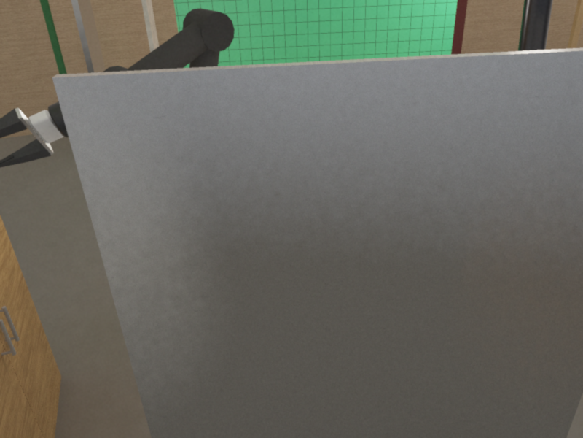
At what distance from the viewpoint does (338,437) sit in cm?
132.7

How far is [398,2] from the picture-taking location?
1.977 m

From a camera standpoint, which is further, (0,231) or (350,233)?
(0,231)

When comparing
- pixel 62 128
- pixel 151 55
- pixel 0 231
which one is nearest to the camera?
pixel 62 128

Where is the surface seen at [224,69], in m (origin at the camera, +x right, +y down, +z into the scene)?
(-0.110, -0.246, 0.838)

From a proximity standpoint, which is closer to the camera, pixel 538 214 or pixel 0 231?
pixel 538 214

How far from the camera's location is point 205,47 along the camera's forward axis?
3.420 feet

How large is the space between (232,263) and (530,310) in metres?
0.672

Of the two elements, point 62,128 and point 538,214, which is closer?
point 62,128

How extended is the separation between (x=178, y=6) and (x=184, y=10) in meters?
0.024

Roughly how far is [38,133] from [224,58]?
1.256 metres

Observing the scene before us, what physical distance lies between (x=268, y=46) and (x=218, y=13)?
1048mm

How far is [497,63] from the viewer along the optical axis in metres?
0.854

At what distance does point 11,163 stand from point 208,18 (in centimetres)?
46.8

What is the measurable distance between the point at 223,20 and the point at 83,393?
5.201 feet

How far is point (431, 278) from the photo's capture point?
107.7 cm

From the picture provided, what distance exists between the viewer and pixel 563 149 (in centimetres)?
94.0

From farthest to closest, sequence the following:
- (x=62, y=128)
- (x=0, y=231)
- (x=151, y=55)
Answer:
(x=0, y=231), (x=151, y=55), (x=62, y=128)

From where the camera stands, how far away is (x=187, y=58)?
1.013 m

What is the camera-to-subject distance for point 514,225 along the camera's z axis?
102.0 centimetres

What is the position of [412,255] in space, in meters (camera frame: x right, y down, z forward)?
(0.250, 0.076, 1.045)

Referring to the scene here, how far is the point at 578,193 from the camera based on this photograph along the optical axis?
988mm

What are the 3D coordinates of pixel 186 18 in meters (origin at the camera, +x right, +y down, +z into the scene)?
(-0.220, -0.421, 1.067)
